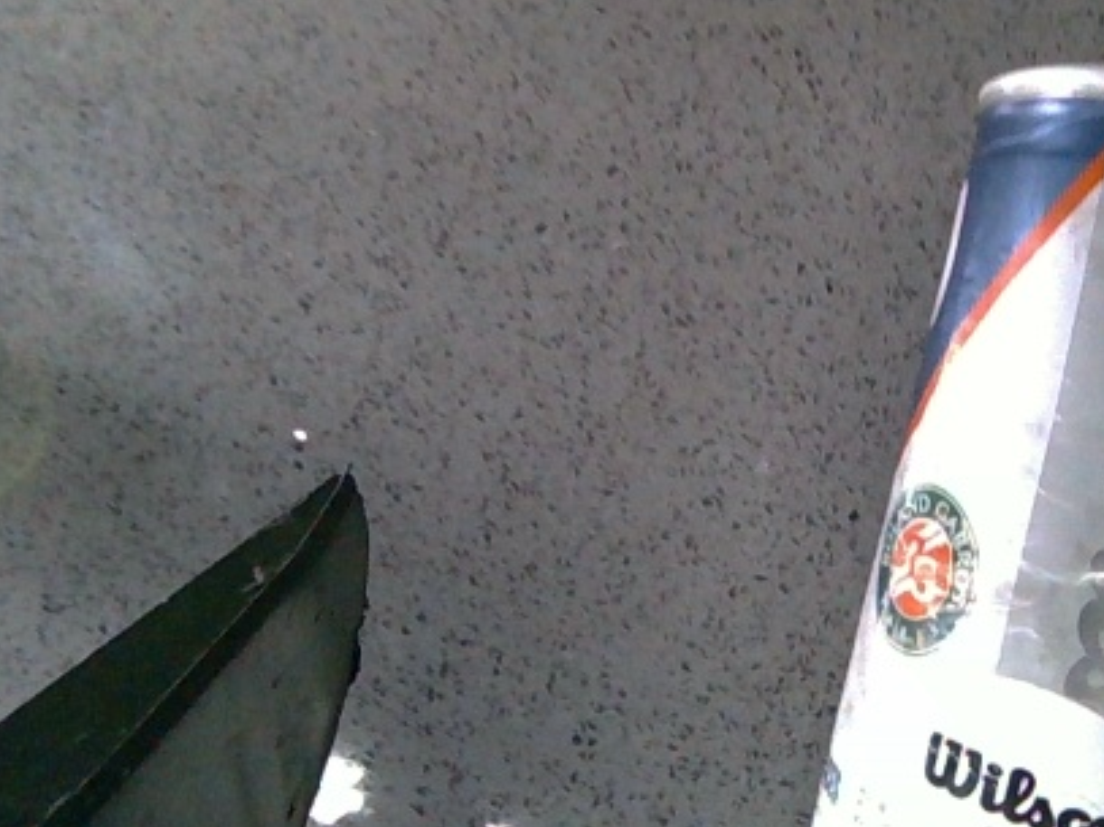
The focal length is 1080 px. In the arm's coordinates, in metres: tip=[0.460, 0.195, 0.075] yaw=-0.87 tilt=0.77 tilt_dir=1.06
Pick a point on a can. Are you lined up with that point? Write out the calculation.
Can: at (1053, 703)
Spot straight below the gripper: (928, 496)
Gap right in the image ≈ 0.021 m
Gap up in the image ≈ -0.032 m
Image right, in the arm's axes = (cos(yaw), sin(yaw)) = (cos(-0.87), sin(-0.87)) = (0.645, -0.764)
Image up, in the arm's axes = (-sin(yaw), cos(yaw)) = (0.764, 0.645)
Move = gap right · image right + gap up · image up = 0.021 · (0.645, -0.764) + (-0.032) · (0.764, 0.645) = (-0.011, -0.037) m
Target = tip + move = (0.460, 0.195) + (-0.011, -0.037) = (0.449, 0.158) m
Distance to move = √((-0.011)² + (-0.037)²) = 0.039 m
Lined up (within 0.02 m)? 0.039 ≥ 0.02, so no
